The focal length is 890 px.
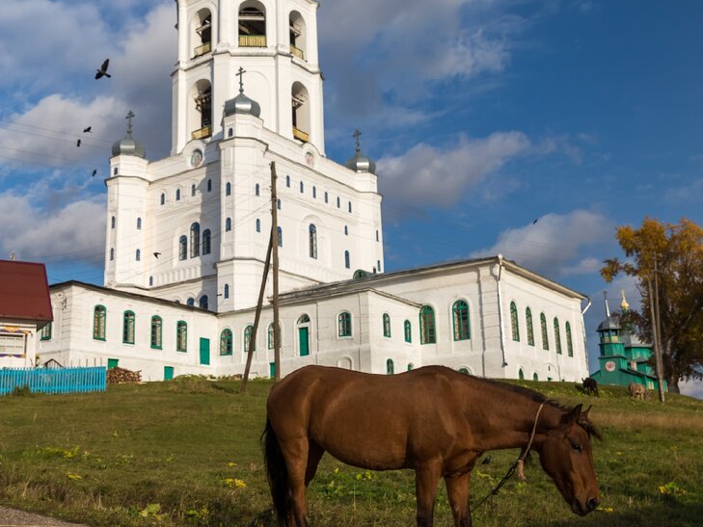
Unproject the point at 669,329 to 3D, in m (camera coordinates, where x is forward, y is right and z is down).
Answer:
(55.14, 19.14, 3.92)

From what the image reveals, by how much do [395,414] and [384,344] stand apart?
131 ft

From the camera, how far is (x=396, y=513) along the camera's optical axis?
36.0 feet

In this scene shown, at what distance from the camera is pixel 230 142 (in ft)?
187

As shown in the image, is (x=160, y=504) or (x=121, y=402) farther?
(x=121, y=402)

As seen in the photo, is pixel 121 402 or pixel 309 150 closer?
pixel 121 402

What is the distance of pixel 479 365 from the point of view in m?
48.4

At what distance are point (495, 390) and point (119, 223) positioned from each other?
56.7 m

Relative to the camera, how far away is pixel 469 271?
49607 millimetres

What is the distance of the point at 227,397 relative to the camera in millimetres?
32045

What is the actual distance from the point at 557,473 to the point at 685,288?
50.3 metres

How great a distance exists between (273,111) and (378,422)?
5557 centimetres

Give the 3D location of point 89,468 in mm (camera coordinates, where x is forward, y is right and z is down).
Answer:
(14105, -4208, 3293)

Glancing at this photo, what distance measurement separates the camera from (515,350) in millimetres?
48999

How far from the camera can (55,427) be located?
2123 cm

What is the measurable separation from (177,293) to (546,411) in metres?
52.9

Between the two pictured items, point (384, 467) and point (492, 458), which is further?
point (492, 458)

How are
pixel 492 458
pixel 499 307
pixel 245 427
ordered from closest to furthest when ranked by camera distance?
pixel 492 458 < pixel 245 427 < pixel 499 307

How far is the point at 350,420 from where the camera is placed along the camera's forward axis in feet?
26.2

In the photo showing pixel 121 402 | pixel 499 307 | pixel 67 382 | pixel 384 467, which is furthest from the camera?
pixel 499 307

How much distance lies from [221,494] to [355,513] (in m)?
1.86

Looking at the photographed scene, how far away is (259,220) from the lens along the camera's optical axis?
5605cm

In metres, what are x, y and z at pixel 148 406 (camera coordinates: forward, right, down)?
(27.43, -6.31, 4.44)
